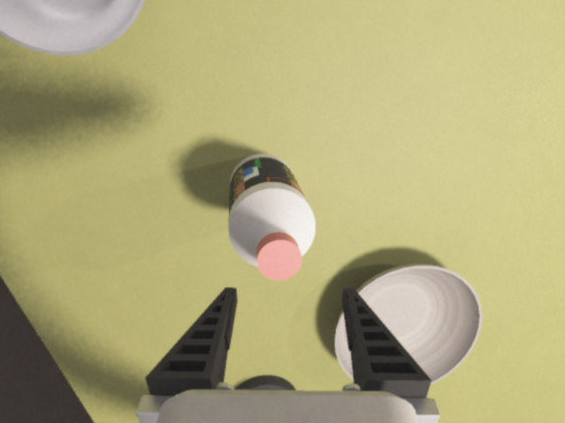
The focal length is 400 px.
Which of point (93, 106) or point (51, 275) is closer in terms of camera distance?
point (93, 106)

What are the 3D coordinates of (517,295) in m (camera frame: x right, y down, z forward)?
(0.304, 0.109, 0.515)

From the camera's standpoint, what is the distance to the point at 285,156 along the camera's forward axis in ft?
1.355

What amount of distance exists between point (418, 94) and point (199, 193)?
0.807 feet

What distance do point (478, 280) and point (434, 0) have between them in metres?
0.327

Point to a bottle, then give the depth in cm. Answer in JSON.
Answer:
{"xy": [269, 216], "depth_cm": 28.7}

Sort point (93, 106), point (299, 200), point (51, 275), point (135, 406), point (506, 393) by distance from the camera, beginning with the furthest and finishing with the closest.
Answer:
1. point (506, 393)
2. point (135, 406)
3. point (51, 275)
4. point (93, 106)
5. point (299, 200)

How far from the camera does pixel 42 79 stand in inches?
14.27

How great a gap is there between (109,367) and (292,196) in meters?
0.338

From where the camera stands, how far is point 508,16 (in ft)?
1.273

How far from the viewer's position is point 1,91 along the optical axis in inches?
14.27

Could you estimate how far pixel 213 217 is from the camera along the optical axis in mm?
428

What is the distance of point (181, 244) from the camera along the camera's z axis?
43.5 centimetres

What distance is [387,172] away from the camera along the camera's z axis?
0.433m

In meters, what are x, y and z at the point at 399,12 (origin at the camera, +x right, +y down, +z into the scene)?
(0.111, -0.188, 0.376)

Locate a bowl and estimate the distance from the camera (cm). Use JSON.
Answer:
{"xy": [421, 316], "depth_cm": 50.3}

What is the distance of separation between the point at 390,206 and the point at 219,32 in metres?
0.251

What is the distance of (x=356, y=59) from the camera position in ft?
1.269

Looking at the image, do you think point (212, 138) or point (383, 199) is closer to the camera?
point (212, 138)
